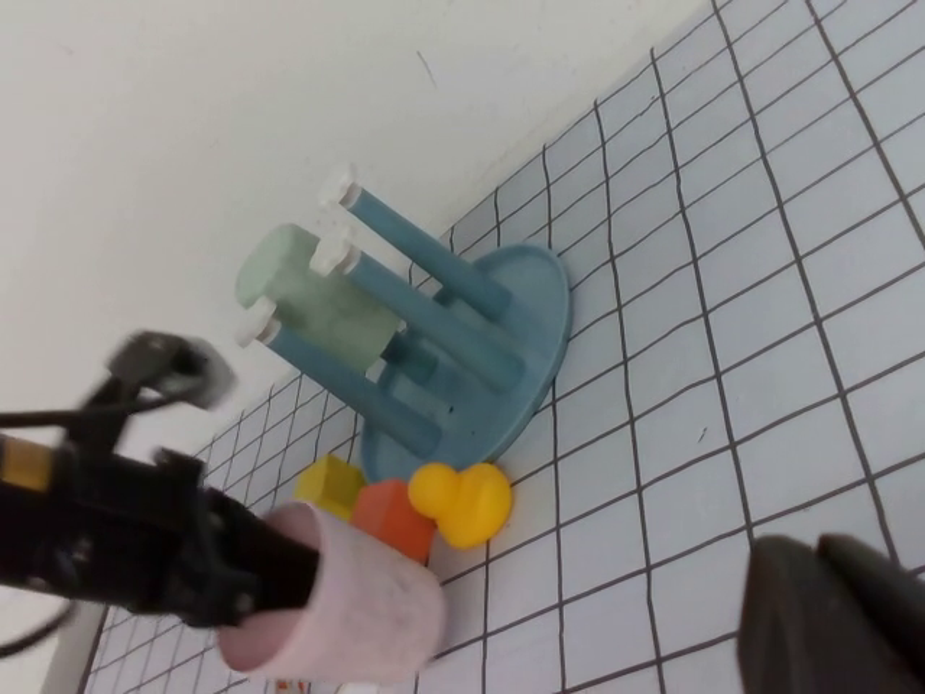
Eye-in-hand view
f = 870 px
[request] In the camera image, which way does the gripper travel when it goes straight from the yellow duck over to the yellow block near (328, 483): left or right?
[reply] left
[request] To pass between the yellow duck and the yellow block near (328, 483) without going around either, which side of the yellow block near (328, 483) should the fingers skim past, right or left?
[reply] right
